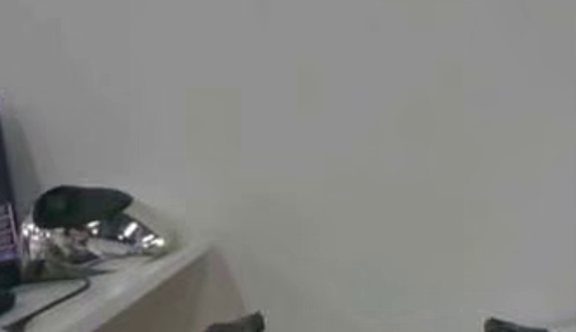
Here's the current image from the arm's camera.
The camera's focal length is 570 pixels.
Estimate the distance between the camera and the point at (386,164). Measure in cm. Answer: 70
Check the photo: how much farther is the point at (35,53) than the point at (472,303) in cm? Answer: 11
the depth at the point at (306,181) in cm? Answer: 73
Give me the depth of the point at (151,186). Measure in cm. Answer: 79
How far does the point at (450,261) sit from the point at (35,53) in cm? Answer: 61
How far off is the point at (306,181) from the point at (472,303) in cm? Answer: 26
